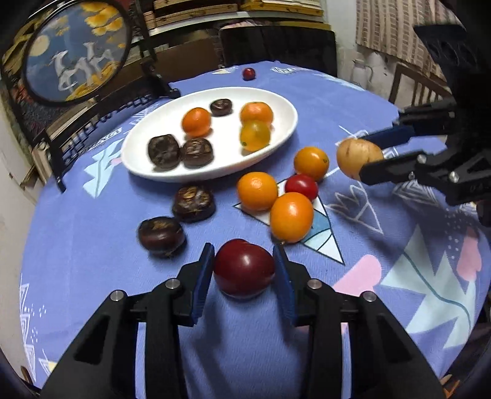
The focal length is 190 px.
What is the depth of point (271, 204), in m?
0.16
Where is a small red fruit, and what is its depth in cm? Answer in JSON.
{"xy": [304, 184], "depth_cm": 15.8}
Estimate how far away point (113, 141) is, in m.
0.33
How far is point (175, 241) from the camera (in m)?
0.14
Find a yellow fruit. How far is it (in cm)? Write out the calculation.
Position in the image: (254, 132)
Opposite edges: (239, 136), (270, 136)
Size in pixels = 270 - 239 = 31 px
Actual size ~ 3.4 cm
Distance = focal length * actual size / size in pixels = 190 * 3.4 / 31 = 20.8 cm
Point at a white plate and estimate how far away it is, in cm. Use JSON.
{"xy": [164, 121], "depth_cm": 29.7}
